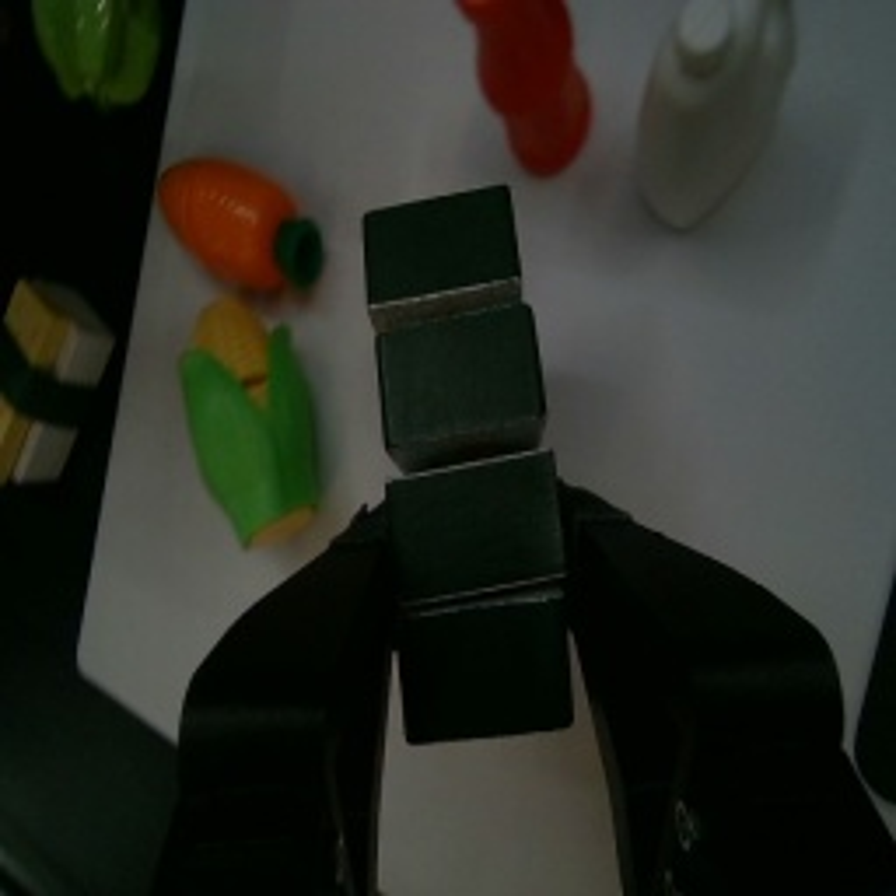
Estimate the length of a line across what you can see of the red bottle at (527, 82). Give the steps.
Actual size ≈ 3.0 cm
Edge pixels: (483, 94), (578, 69)
Size in the image = √((578 − 483)² + (94 − 69)²) = 98 px
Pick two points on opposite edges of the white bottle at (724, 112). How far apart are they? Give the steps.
Actual size ≈ 3.5 cm
Edge pixels: (644, 87), (771, 127)
Size in the image = √((771 − 644)² + (127 − 87)²) = 133 px
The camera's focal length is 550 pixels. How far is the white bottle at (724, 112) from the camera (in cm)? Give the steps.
Depth = focal length × actual size ÷ size in the image = 550 × 3.5 ÷ 133 = 14.5 cm
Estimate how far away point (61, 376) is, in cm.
25.9
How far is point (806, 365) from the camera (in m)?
0.155
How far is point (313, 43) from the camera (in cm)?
23.1
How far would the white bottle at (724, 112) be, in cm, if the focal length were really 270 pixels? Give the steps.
Depth = focal length × actual size ÷ size in the image = 270 × 3.5 ÷ 133 = 7.1 cm
